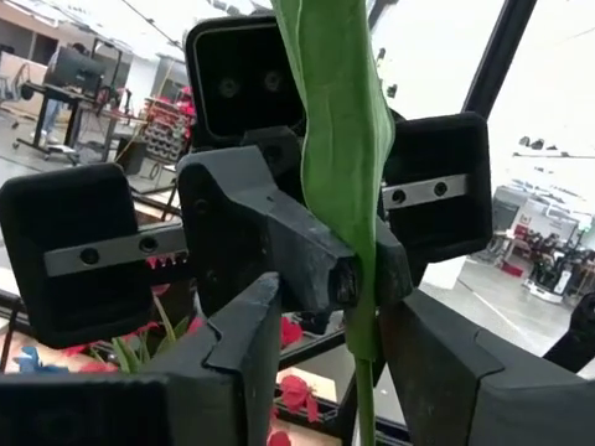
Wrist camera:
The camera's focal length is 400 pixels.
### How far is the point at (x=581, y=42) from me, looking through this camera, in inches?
approx. 131.4in

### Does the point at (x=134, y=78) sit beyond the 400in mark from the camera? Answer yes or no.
no

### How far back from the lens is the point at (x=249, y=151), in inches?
approx. 5.6in

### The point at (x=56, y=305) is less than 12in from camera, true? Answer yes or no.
yes

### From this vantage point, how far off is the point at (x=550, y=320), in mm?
approx. 4798mm

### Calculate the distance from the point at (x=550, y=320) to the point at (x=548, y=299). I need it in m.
approx. 0.410m

